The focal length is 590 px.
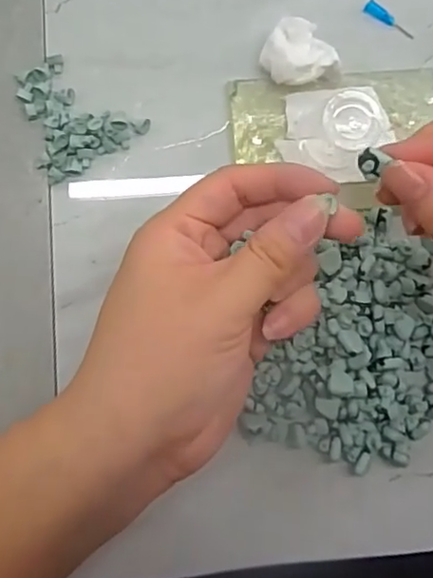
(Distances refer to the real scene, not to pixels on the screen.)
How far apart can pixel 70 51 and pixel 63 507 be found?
0.206 m

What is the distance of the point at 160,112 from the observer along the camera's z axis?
11.38 inches

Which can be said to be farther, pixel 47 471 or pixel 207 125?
pixel 207 125

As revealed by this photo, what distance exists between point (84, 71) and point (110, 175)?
0.183 ft

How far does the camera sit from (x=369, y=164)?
0.681 feet

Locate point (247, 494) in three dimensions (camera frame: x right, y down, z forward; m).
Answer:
(0.014, 0.090, 0.293)

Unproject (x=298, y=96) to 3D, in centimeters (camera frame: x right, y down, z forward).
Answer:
(4.1, -9.7, 28.3)

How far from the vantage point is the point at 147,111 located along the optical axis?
0.289 m

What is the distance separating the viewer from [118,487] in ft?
0.682

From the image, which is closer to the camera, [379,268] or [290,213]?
[290,213]

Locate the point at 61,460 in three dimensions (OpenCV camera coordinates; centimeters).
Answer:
(-4.9, 5.1, 20.2)

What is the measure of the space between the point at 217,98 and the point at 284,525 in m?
0.201

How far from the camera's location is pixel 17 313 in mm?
291

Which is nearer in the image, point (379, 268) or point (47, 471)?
point (47, 471)

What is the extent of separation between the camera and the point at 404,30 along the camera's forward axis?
291mm

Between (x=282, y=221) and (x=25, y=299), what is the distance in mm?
140

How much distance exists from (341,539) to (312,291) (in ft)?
0.396

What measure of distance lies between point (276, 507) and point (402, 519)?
0.190 feet

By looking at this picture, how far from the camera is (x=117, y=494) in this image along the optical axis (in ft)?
0.691

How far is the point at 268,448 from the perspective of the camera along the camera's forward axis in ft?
0.970

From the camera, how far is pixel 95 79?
0.943 ft
